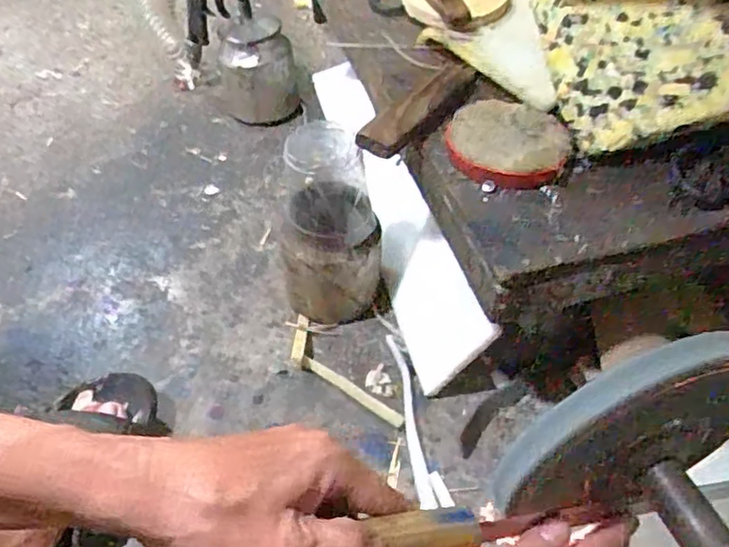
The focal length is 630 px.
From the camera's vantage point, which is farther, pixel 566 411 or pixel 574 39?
pixel 574 39

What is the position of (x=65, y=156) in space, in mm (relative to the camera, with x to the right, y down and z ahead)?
(-411, -161, 869)

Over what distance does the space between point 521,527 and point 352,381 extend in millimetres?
284

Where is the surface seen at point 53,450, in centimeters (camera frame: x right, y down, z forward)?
(-12.4, 7.0, 25.1)

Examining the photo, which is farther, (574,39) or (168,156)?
(168,156)

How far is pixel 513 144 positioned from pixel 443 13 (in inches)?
9.56

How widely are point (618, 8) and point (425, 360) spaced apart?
49.2cm

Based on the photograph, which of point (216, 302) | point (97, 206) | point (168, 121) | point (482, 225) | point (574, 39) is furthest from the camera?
point (168, 121)

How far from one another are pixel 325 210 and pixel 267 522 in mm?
363

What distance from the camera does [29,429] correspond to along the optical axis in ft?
0.840

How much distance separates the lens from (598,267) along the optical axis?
475 mm

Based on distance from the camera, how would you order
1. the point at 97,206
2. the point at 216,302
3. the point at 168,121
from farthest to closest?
the point at 168,121 > the point at 97,206 > the point at 216,302

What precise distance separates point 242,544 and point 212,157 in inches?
26.41

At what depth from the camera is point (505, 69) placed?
61.3 cm

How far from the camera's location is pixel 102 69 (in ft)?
3.346

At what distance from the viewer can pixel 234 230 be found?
763 millimetres

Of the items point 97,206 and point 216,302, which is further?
point 97,206

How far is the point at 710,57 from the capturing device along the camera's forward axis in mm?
520

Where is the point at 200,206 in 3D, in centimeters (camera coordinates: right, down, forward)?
(-20.6, -8.4, 79.1)

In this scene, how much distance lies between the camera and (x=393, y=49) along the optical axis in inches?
27.03

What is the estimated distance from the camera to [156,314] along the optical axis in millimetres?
674

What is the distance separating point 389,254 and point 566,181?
0.231 metres

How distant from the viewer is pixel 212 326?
0.660m
